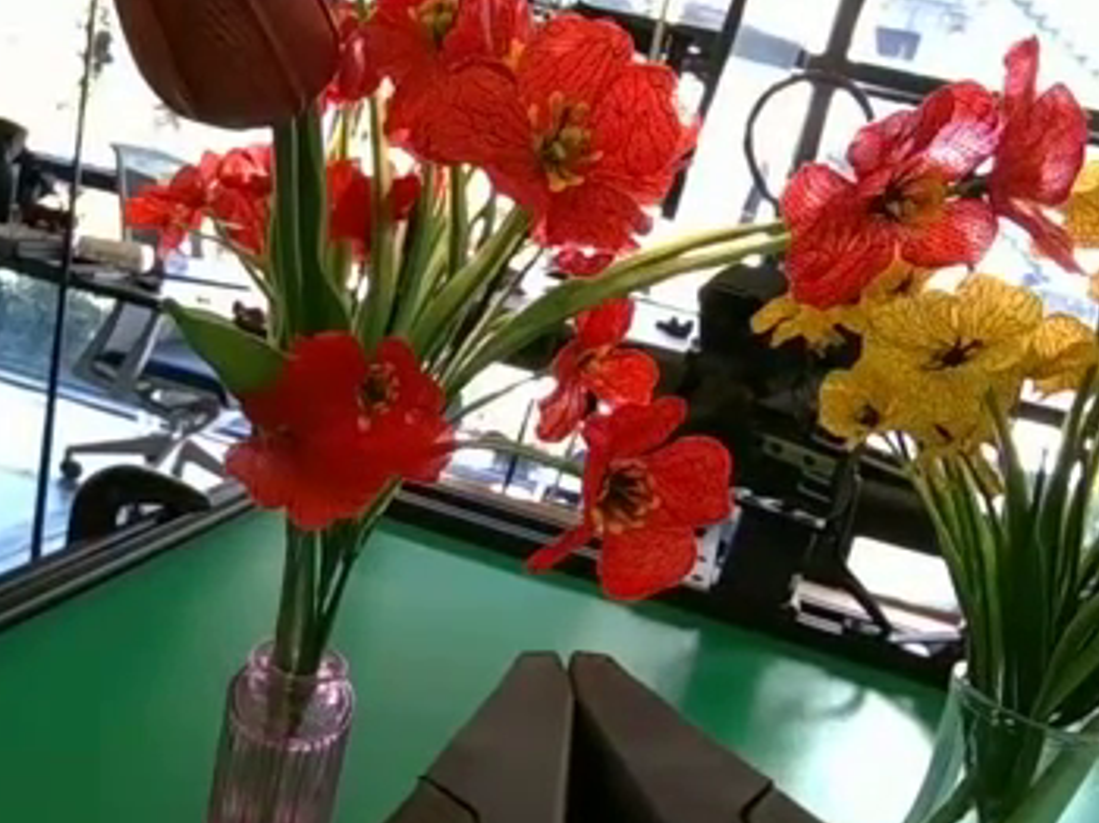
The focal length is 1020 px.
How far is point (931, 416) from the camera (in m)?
0.262
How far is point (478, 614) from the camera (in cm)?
64.1
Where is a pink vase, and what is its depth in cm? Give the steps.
Position in the image: (287, 717)
Opposite edges: (218, 765), (339, 787)
Size in pixels = √((339 - 218)² + (787 - 765)²) = 123 px
Real size ≈ 4.1 cm
Depth = focal length × real size / size in pixels = 1020 × 4.1 / 123 = 34.0 cm
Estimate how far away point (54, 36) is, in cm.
299.1
